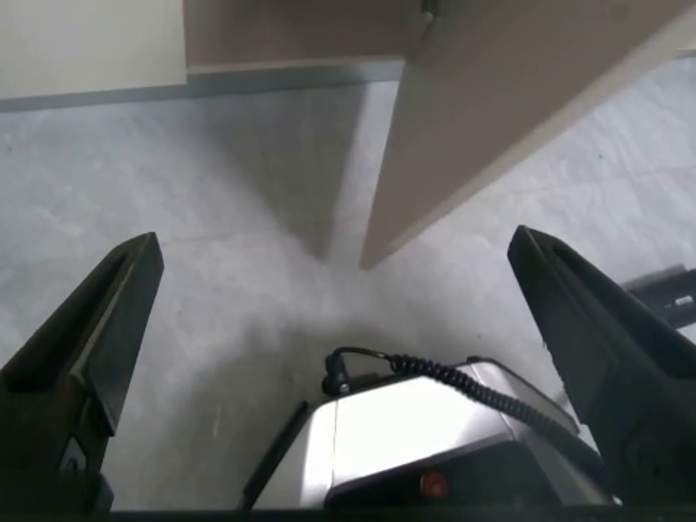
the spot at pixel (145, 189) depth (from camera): 29.6 inches
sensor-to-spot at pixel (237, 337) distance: 28.7 inches
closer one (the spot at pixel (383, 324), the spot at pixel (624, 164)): The spot at pixel (383, 324)
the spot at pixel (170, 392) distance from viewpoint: 26.8 inches
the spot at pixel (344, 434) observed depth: 20.0 inches
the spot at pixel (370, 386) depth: 21.2 inches
